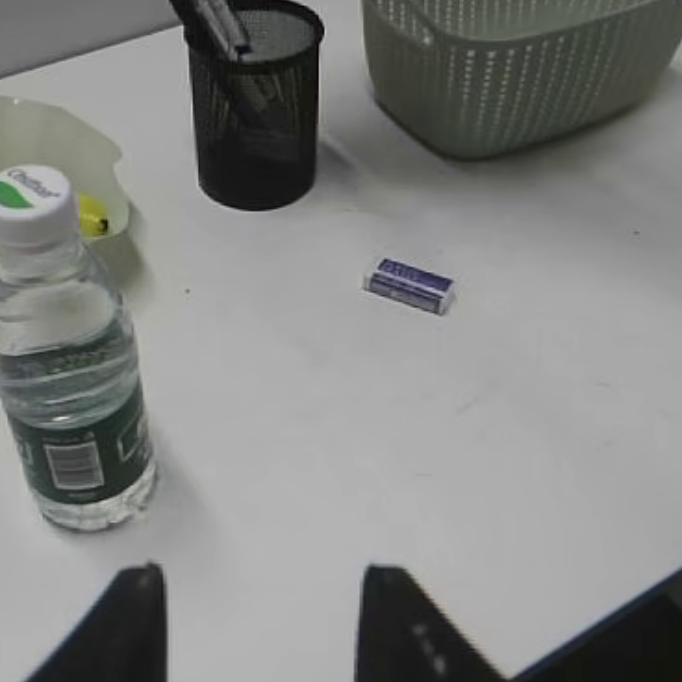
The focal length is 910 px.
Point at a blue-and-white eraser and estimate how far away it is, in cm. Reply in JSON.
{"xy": [393, 280], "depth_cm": 51.2}
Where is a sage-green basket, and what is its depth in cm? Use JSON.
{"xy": [488, 63], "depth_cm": 53.8}
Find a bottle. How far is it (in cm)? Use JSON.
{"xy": [60, 341], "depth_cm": 32.8}
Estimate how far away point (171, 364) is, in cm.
48.8
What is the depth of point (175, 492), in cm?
43.1
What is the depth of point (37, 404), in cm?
34.6
